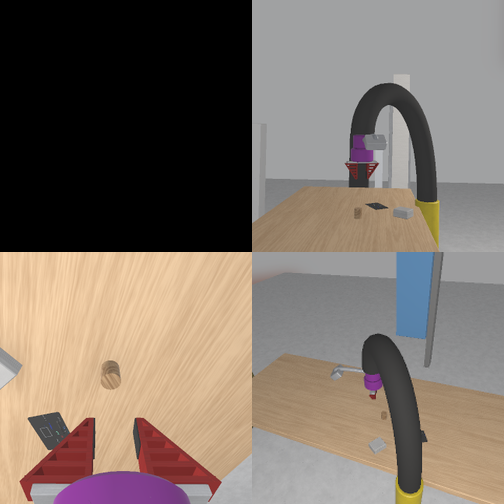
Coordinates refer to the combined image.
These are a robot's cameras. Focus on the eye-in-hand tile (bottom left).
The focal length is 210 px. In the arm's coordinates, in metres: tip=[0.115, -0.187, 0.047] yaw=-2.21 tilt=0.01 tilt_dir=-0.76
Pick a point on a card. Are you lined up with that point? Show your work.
Card: pixel (50, 428)
Going straight down, the gripper lands at: (108, 345)
Gap right in the image ≈ -0.094 m
Gap up in the image ≈ -0.151 m
Image right, in the arm's axes = (cos(yaw), sin(yaw)) = (cos(-2.21), sin(-2.21)) = (-0.597, -0.803)
Image up, in the arm's axes = (-sin(yaw), cos(yaw)) = (0.803, -0.597)
Move = gap right × image right + gap up × image up = -0.094 × (-0.597, -0.803) + (-0.151) × (0.803, -0.597) = (-0.065, 0.166) m
New position = tip + move = (0.115, -0.187) + (-0.065, 0.166) = (0.050, -0.021) m
Distance to move = √((-0.065)² + 0.166²) = 0.178 m
Lined up (within 0.02 m)? 0.178 ≥ 0.02, so no
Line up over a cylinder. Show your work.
Cylinder: pixel (110, 375)
Going straight down, the gripper lands at: (108, 345)
Gap right in the image ≈ 0.001 m
Gap up in the image ≈ -0.024 m
Image right, in the arm's axes = (cos(yaw), sin(yaw)) = (cos(-2.21), sin(-2.21)) = (-0.597, -0.803)
Image up, in the arm's axes = (-sin(yaw), cos(yaw)) = (0.803, -0.597)
Move = gap right × image right + gap up × image up = 0.001 × (-0.597, -0.803) + (-0.024) × (0.803, -0.597) = (-0.020, 0.014) m
New position = tip + move = (0.115, -0.187) + (-0.020, 0.014) = (0.095, -0.173) m
Distance to move = √((-0.020)² + 0.014²) = 0.024 m
Lined up before moving (within 0.02 m)? 0.024 ≥ 0.02, so no
